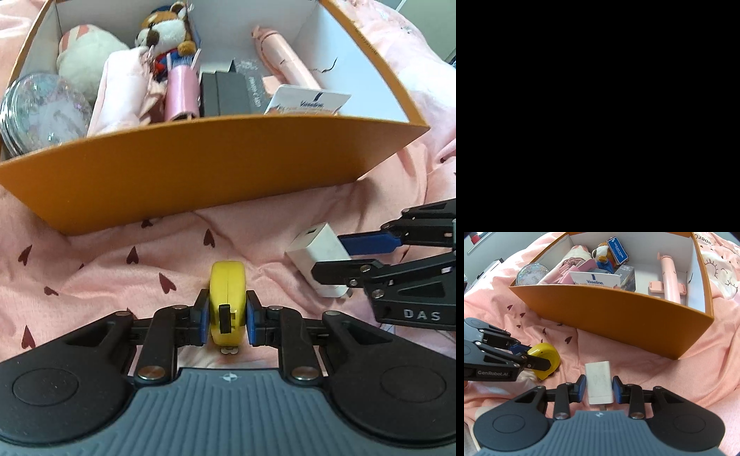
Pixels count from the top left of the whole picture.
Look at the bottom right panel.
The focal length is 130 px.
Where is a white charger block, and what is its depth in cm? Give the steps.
Pixel: (598, 378)
Edges: (597, 362), (601, 404)
Size in the image = sqrt((601 - 597)^2 + (404 - 362)^2) = 42 px
Real size ≈ 4.9 cm
Distance = focal length * real size / size in the image = 130 * 4.9 / 42 = 15.2 cm
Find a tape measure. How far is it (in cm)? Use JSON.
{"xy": [546, 356], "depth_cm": 17.9}
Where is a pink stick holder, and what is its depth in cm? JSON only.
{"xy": [670, 282], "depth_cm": 17.7}
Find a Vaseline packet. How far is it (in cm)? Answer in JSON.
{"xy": [593, 280], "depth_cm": 12.4}
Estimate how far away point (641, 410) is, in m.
0.060
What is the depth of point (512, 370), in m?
0.108
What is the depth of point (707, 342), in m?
0.146
